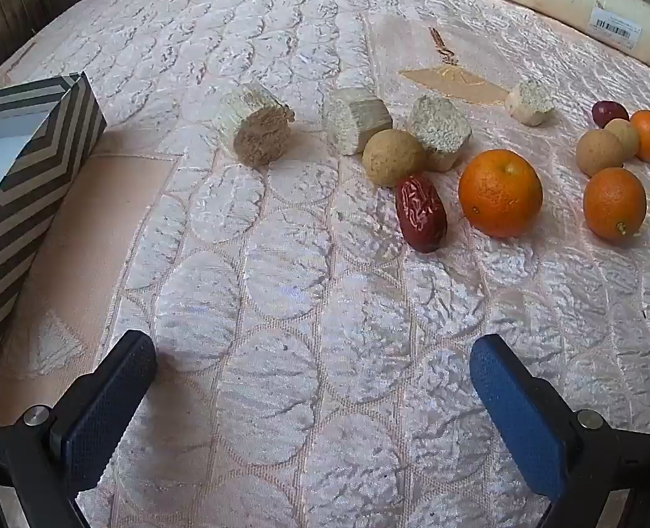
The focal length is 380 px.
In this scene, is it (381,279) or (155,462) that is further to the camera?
(381,279)

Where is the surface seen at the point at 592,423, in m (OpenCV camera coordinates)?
(0.061, 0.038, 0.065)

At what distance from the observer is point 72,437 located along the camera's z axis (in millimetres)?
60

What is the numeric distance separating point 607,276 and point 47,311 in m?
0.227

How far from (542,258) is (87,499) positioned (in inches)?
7.22

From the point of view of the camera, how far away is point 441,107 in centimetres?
15.6

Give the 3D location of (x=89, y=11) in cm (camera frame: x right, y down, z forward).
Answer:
(-26.6, -28.0, 29.4)

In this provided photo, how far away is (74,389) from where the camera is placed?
74mm

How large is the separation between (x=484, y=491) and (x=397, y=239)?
0.093m

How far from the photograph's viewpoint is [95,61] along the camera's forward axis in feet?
0.721

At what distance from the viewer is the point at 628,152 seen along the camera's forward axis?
164mm

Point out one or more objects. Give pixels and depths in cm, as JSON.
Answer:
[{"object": "round brown longan", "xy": [393, 157], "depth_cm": 13.7}, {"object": "pink quilted bed cover", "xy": [292, 301], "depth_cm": 12.4}, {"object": "pale cut chunk", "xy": [440, 132], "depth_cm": 15.1}, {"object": "red date", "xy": [420, 213], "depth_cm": 12.7}, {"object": "big orange", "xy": [500, 192], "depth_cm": 12.4}, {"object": "striped box", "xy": [8, 202], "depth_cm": 11.0}]

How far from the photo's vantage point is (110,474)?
0.293 feet

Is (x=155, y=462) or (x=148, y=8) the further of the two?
(x=148, y=8)

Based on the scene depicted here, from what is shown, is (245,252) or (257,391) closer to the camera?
(257,391)

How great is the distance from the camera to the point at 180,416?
4.02 inches

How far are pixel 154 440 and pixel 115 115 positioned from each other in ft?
0.566

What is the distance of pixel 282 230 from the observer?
0.138m
